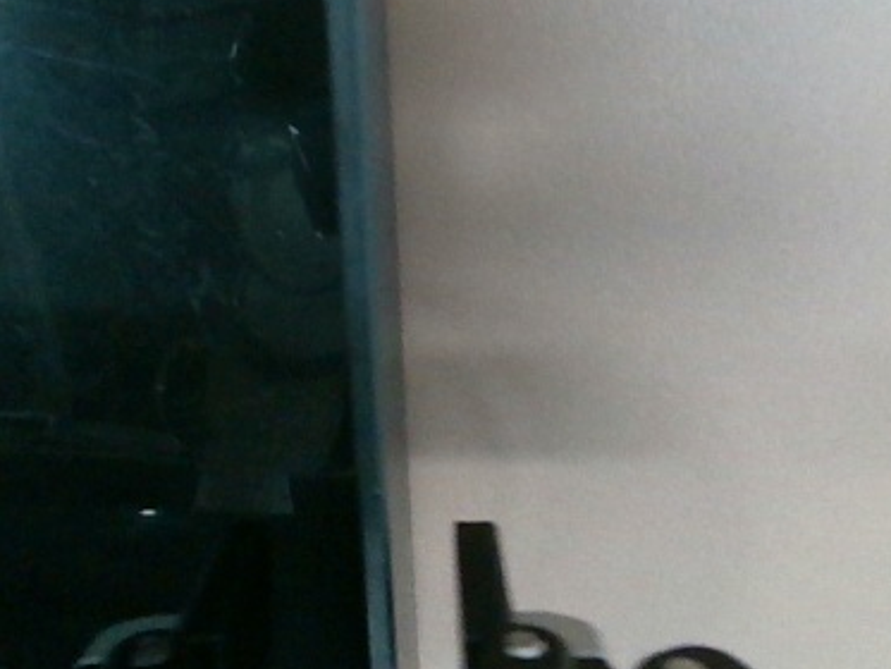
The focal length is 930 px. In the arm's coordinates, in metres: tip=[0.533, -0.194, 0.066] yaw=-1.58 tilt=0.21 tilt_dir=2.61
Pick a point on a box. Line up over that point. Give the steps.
Box: at (345, 15)
Going straight down, the gripper lands at: (407, 379)
Error right in the image ≈ 0.006 m (as if seen from straight overhead; perspective puts the point's pixel left of the landing spot)
Error up in the image ≈ 0.097 m
Image right, in the arm's axes = (cos(yaw), sin(yaw)) = (cos(-1.58), sin(-1.58)) = (-0.009, -1.000)
Image up, in the arm's axes = (-sin(yaw), cos(yaw)) = (1.000, -0.009)
Move = error right * image right + error up * image up = 0.006 * (-0.009, -1.000) + 0.097 * (1.000, -0.009) = (0.097, -0.007) m
New position = tip + move = (0.533, -0.194) + (0.097, -0.007) = (0.630, -0.201) m
Distance to move = sqrt(0.097^2 + (-0.007)^2) = 0.097 m
Lined up before moving (within 0.02 m)? 0.097 >= 0.02, so no
